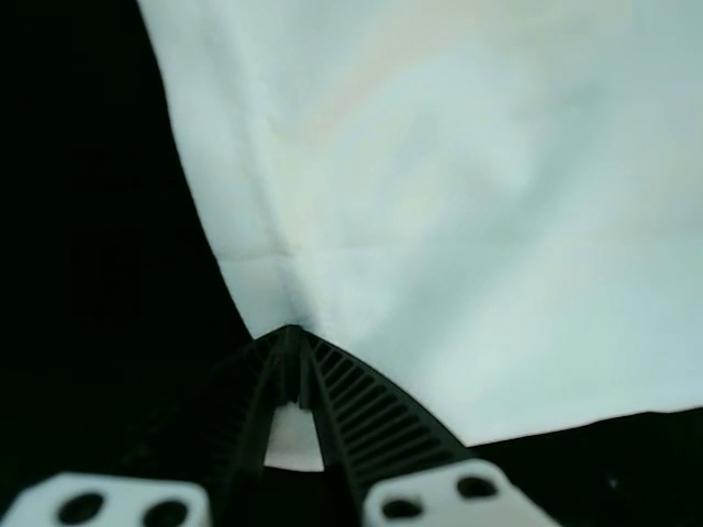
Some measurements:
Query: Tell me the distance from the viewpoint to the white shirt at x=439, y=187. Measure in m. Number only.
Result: 0.149
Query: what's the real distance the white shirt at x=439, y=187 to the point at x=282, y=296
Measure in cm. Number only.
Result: 5.8
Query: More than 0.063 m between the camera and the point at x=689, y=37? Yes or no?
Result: yes
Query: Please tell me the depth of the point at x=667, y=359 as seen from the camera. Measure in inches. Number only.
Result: 6.6
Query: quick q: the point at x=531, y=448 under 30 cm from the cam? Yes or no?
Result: yes
